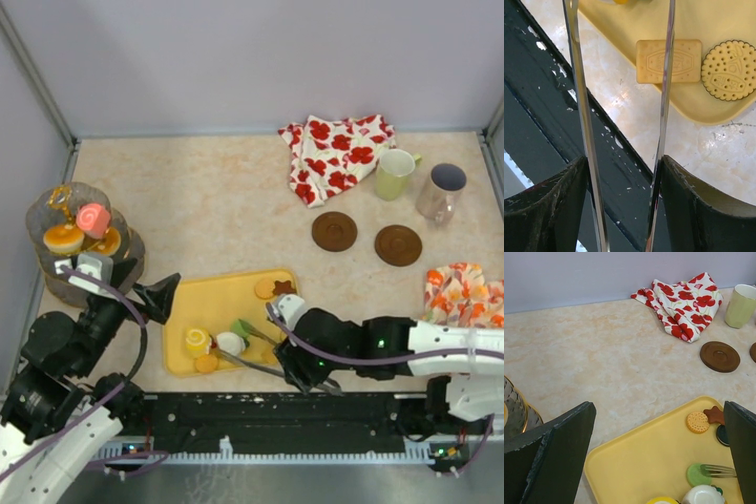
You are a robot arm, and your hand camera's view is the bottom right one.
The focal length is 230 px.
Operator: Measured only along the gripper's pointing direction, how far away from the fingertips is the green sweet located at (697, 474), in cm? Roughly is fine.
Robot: 5
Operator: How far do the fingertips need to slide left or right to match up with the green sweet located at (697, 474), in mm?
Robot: right 69
